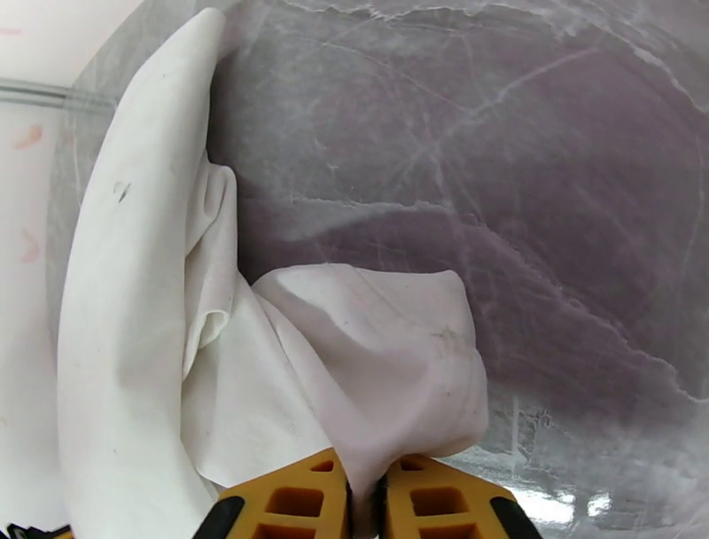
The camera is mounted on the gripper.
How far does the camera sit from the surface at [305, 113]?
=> Depth: 142 millimetres.
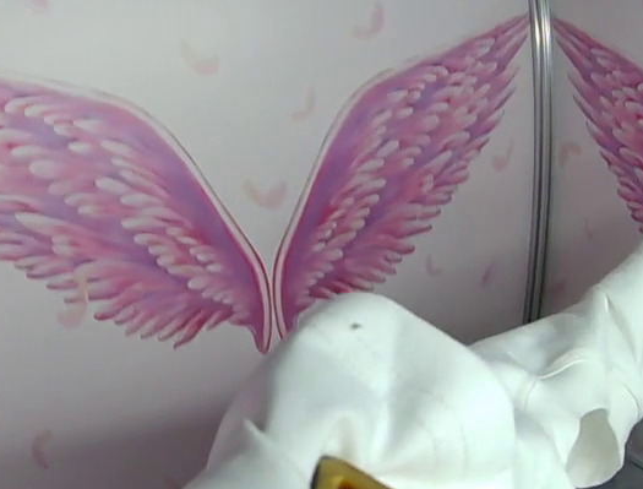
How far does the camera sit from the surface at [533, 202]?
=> Depth: 1012 millimetres.
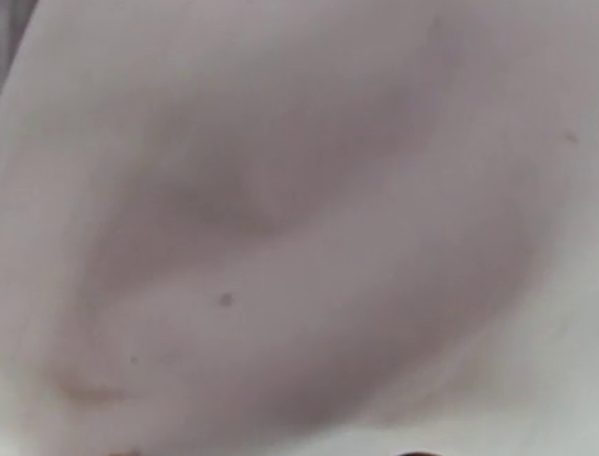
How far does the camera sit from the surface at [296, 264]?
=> Depth: 95 millimetres.
